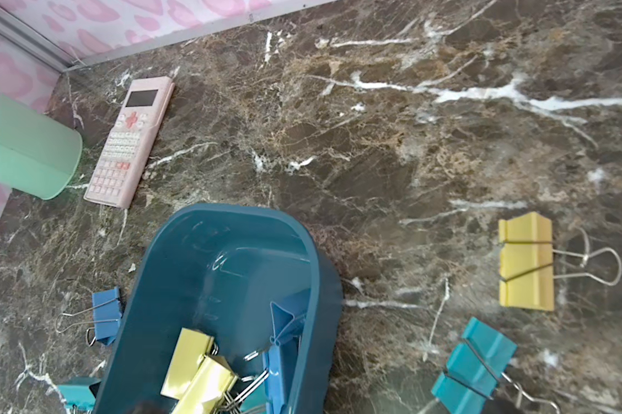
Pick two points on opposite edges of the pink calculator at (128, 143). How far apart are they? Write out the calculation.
Real size ≈ 16.2 cm
Edge pixels: (105, 204), (155, 77)
Size in pixels = √((155 − 105)² + (204 − 77)²) = 136 px
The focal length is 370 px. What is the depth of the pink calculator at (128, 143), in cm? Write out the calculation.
Distance = focal length × real size ÷ size in pixels = 370 × 16.2 ÷ 136 = 44.1 cm
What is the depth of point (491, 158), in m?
0.26
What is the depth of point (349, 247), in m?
0.29
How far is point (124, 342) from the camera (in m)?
0.28
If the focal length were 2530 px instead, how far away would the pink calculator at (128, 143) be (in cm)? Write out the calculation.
Distance = focal length × real size ÷ size in pixels = 2530 × 16.2 ÷ 136 = 301.4 cm
